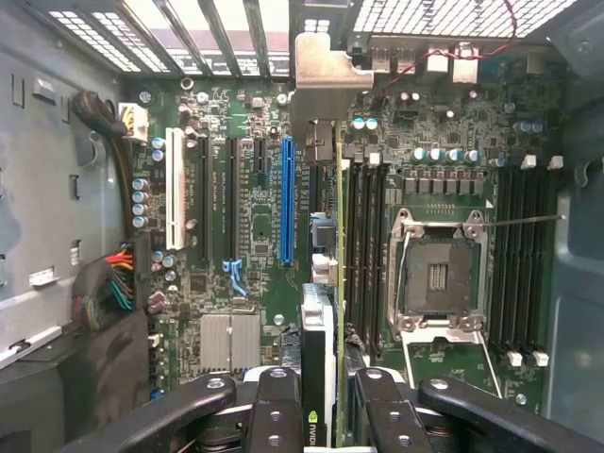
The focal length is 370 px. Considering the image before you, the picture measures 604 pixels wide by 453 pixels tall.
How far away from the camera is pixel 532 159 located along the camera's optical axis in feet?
0.86

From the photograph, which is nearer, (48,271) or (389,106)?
(48,271)

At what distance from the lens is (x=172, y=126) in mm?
272

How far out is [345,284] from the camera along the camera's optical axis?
0.922 ft

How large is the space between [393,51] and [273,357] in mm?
240

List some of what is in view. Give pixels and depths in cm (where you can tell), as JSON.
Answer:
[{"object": "open CPU socket", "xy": [440, 274], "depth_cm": 28.4}, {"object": "gpu", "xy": [320, 325]}]

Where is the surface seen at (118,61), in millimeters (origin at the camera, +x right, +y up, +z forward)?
(-118, 109, 237)

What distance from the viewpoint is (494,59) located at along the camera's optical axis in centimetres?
26.4

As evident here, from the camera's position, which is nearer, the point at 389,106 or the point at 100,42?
the point at 100,42

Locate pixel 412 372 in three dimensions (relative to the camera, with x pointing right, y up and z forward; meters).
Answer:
(0.088, -0.112, 0.291)

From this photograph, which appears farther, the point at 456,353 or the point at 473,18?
the point at 456,353

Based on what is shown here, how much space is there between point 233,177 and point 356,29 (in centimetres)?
12.8

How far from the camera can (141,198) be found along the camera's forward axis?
0.27 metres

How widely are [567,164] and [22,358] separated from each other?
35.9cm

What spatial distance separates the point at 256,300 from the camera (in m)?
0.28

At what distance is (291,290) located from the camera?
0.28 m

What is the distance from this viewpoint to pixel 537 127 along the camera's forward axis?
27.3cm

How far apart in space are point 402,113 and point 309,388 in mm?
214
